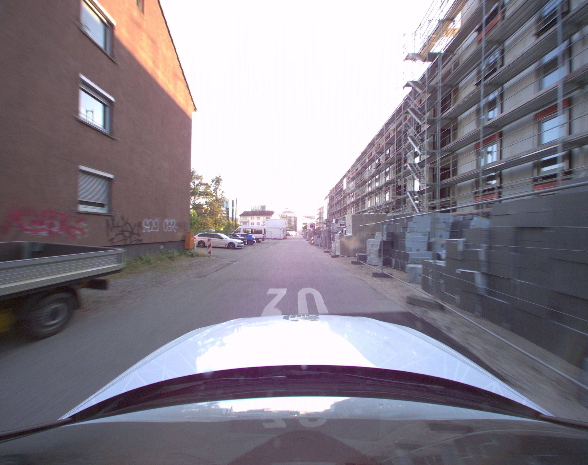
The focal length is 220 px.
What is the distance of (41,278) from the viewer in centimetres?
313

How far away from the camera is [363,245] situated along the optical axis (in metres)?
14.9

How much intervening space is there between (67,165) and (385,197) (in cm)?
2497

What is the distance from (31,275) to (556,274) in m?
6.77

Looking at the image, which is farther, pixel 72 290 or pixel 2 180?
pixel 2 180

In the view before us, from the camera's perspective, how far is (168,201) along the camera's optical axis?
11.5m

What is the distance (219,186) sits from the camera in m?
68.4

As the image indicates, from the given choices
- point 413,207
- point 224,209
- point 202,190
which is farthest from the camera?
point 224,209

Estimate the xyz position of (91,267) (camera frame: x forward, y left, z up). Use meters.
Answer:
(3.86, 3.63, -0.62)

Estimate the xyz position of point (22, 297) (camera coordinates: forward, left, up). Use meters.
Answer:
(3.16, 3.95, -0.94)

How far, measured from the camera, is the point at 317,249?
20.6m

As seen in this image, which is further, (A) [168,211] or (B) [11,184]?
(A) [168,211]

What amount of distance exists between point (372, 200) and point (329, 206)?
28866 mm

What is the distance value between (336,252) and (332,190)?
4154 centimetres

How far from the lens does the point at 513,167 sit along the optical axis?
10144mm

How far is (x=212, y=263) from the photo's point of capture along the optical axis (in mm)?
11148

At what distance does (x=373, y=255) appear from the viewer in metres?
11.1

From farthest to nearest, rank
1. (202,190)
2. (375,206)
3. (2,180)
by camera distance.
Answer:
(202,190), (375,206), (2,180)

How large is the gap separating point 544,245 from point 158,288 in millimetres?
8166

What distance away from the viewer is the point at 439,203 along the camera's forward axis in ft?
50.3

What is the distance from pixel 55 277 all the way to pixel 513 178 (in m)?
15.5

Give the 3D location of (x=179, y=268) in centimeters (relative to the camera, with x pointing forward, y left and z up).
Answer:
(929, 503, -155)

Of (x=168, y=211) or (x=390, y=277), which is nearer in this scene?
(x=390, y=277)
